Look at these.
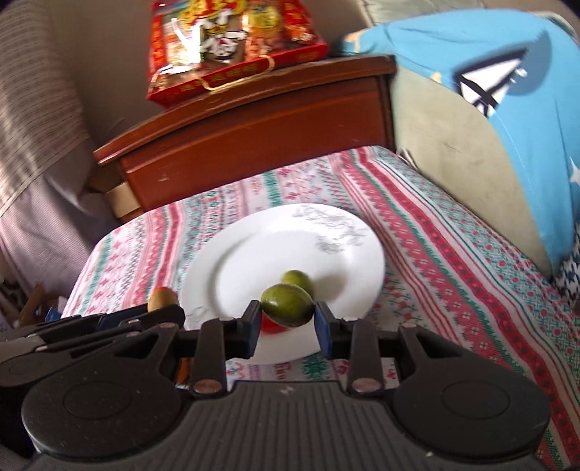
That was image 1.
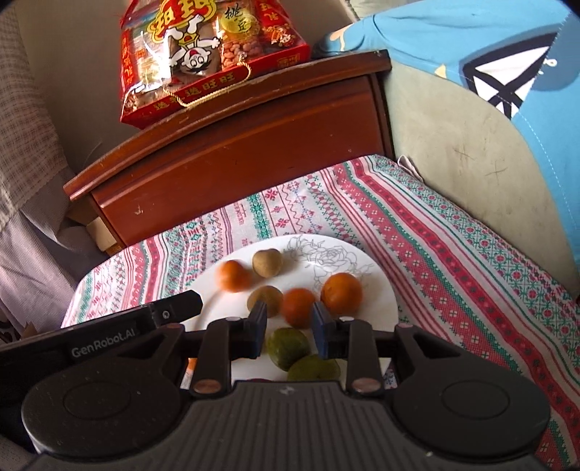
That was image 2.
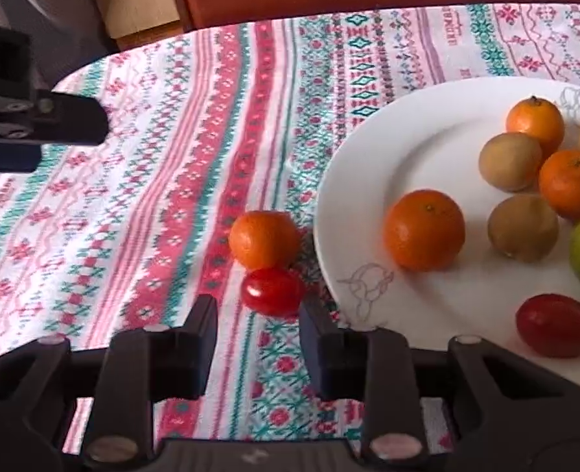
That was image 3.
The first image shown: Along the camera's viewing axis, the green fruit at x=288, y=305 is 13.9cm out.
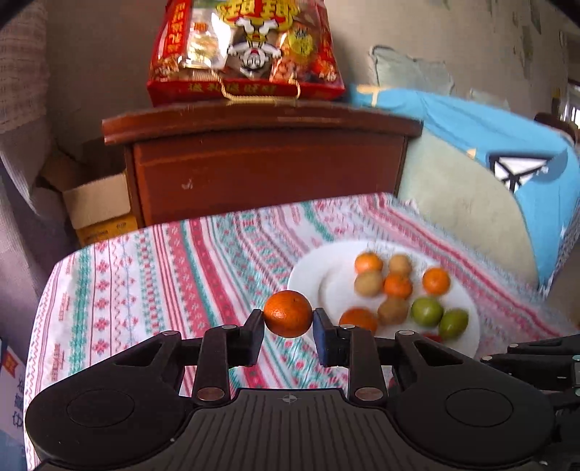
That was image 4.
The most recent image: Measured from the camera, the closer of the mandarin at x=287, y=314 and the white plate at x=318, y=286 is the mandarin.
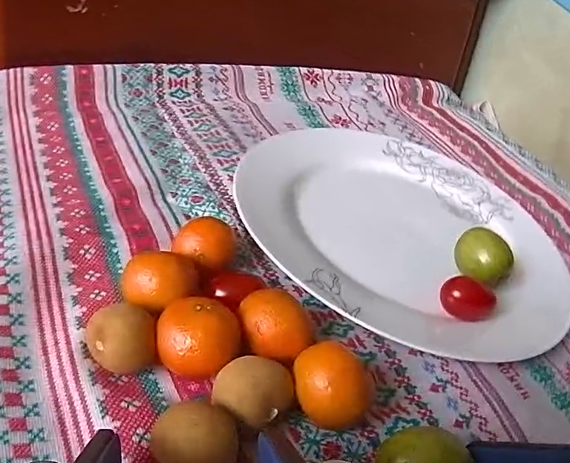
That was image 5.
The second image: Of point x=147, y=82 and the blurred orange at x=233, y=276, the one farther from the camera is point x=147, y=82.
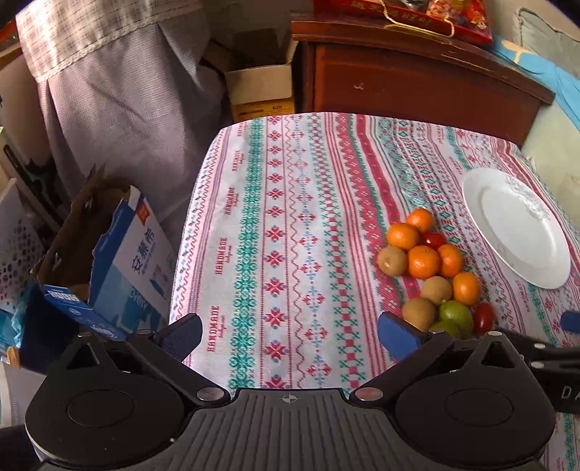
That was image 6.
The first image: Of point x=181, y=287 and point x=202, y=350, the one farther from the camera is point x=181, y=287.
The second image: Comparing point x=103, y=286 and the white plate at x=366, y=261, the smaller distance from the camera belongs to the white plate at x=366, y=261.
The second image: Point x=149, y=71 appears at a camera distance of 39.5cm.
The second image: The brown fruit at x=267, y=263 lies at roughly 24.8cm from the camera.
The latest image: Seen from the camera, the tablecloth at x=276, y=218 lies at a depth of 27.0cm.
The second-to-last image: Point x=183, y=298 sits 20.9cm from the camera.
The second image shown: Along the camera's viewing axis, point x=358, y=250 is 23.6cm out.
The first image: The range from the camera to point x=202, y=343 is 7.7cm.
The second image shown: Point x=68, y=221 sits 45.6cm from the camera.
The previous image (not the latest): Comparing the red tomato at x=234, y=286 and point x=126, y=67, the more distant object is point x=126, y=67.
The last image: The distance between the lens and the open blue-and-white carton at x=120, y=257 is 37.3cm.
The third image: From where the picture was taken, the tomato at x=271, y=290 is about 18.2cm away.
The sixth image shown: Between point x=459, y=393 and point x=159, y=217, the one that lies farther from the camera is point x=159, y=217.
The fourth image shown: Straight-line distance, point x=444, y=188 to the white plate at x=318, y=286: 30.9cm.
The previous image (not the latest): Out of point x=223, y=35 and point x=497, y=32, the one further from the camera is point x=497, y=32.
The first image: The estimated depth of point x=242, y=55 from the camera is 45.1cm.
